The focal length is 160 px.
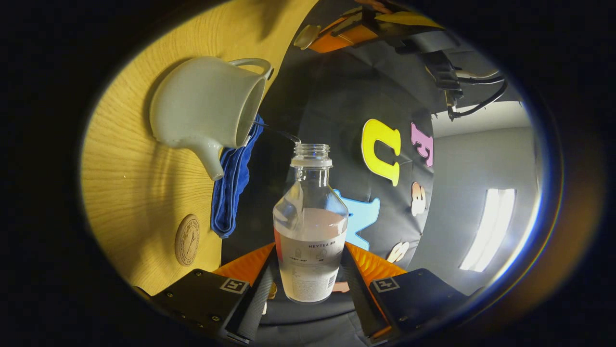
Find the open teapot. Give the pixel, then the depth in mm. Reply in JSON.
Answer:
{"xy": [202, 108], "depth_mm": 52}

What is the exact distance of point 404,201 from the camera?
29.72 inches

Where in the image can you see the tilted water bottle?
[310, 226]

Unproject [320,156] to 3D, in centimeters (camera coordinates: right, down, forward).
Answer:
(0.8, -1.6, 10.1)

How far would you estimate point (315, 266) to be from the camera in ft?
0.307

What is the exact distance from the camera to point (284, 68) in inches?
18.69

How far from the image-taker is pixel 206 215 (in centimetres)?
20.0

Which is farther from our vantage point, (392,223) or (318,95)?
(392,223)

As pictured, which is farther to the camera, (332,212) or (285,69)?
(285,69)

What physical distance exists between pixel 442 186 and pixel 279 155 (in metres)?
1.578

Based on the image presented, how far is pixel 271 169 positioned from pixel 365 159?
39.7cm

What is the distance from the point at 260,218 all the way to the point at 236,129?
1.545ft

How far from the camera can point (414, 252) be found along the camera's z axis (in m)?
0.853

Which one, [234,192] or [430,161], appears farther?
[430,161]

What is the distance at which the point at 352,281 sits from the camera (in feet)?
0.261

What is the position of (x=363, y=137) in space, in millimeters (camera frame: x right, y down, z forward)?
(237, -200, 631)

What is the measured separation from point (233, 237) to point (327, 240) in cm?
48.3

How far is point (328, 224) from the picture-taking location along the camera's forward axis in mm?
92

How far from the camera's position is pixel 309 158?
3.91 inches
